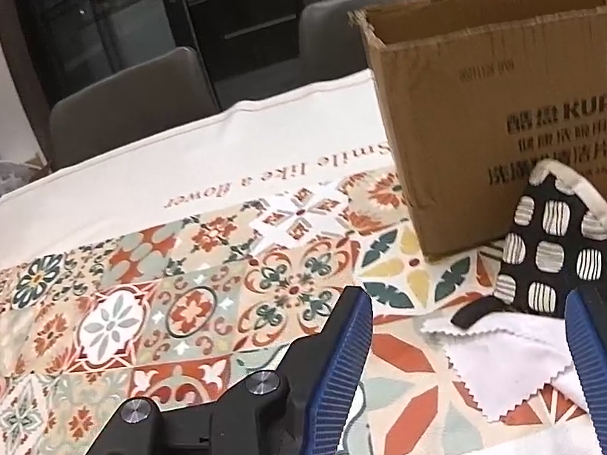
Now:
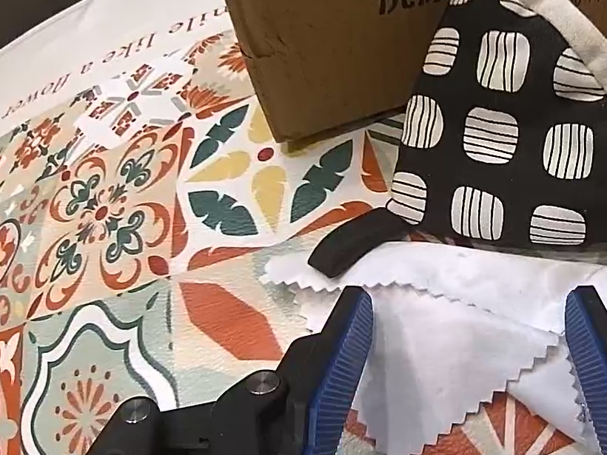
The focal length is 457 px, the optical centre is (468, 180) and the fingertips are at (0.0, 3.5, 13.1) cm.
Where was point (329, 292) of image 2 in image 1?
[461, 336]
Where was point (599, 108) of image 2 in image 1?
[605, 242]
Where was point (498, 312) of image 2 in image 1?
[550, 344]
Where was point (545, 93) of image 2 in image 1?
[578, 235]
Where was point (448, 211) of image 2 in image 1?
[527, 296]
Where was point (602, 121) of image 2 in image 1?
out of view
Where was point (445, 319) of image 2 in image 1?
[522, 346]
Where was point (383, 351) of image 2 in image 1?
[488, 362]
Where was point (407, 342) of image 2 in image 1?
[500, 358]
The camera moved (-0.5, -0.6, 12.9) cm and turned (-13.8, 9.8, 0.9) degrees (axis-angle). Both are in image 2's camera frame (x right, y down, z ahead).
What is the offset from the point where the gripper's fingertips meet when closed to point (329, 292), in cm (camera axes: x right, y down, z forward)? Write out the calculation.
In image 1: (461, 336)
Lens distortion: too large to triangulate
Depth by eye ≈ 13.3 cm
Right of the camera ≈ -4.3 cm
Down from the camera ≈ 3.4 cm
From the fingertips = (right, down, depth) - fingertips = (-4.3, 3.4, 13.3) - (0.0, 3.5, 13.1) = (-4.3, -0.1, 0.2) cm
Between the fingers? maybe
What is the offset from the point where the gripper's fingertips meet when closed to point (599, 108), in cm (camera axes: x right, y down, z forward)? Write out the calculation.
In image 1: (605, 242)
Lens distortion: small
With the camera's turn undone = (605, 242) rotated by (13.8, -9.8, -0.9) degrees = (523, 129)
Disparity in x = 523 - 599 = -76 px
Pixels from centre = 523 - 468 = 55 px
Depth = (focal length · move right - pixels from centre · move ahead) / disparity = (457 · (-0.5) - 55 · 12.9) / (-76) = (-228.5 - 709.5) / (-76) = -938 / (-76) = 12.3 cm
Right of the camera ≈ 3.7 cm
Down from the camera ≈ -2.0 cm
From the fingertips = (right, down, depth) - fingertips = (3.7, -2.0, 12.3) - (0.0, 3.5, 13.1) = (3.7, -5.5, -0.8) cm
Between the fingers? no
